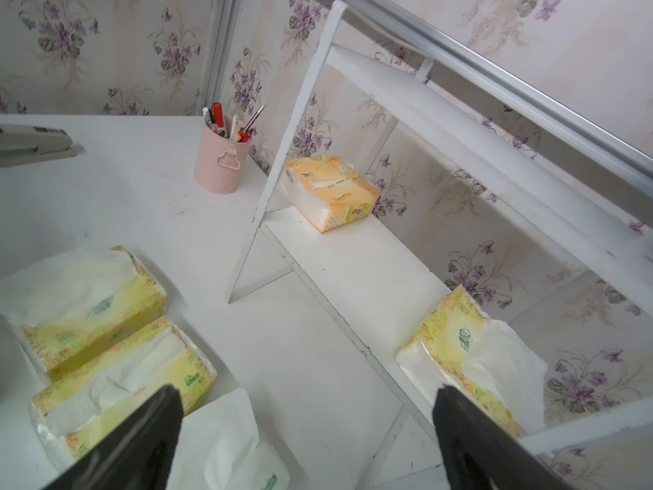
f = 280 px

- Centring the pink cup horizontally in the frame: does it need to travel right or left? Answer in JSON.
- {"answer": "right"}
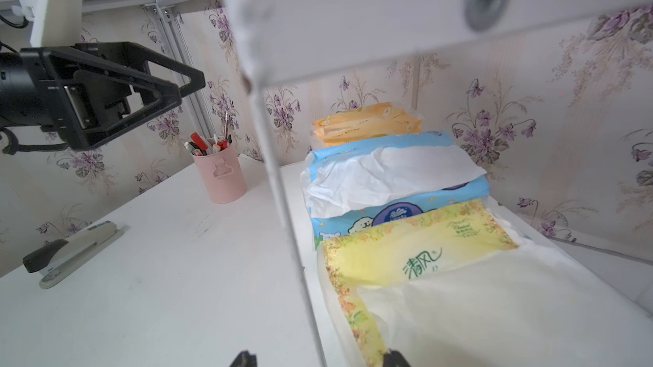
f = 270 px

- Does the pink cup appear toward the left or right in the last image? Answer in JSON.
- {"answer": "left"}
